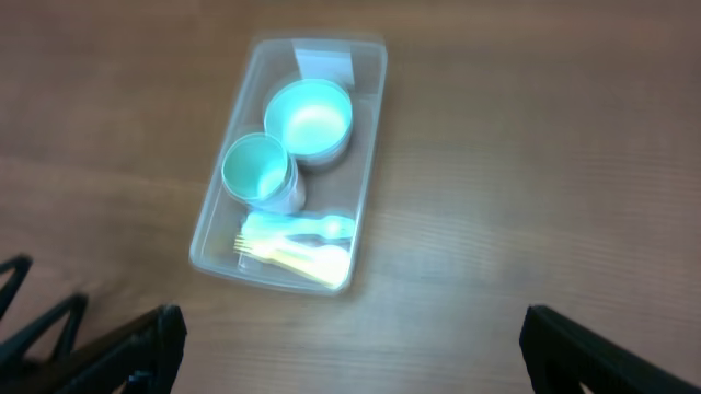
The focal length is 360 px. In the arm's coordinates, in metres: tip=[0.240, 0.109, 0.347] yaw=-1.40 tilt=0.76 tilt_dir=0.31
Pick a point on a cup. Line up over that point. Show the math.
Cup: at (264, 182)
Spot straight below the gripper: (386, 316)
Gap right in the picture ≈ -0.148 m
Gap up in the picture ≈ 0.160 m
Picture right, in the arm's axes = (cos(yaw), sin(yaw)) = (cos(-1.40), sin(-1.40)) = (0.170, -0.985)
Picture up, in the arm's axes = (-sin(yaw), cos(yaw)) = (0.985, 0.170)
Move = gap right × picture right + gap up × picture up = -0.148 × (0.170, -0.985) + 0.160 × (0.985, 0.170) = (0.132, 0.173) m
New position = tip + move = (0.240, 0.109) + (0.132, 0.173) = (0.372, 0.282) m
Length of the move = √(0.132² + 0.173²) = 0.218 m
Already lined up (within 0.02 m)? 0.218 ≥ 0.02, so no
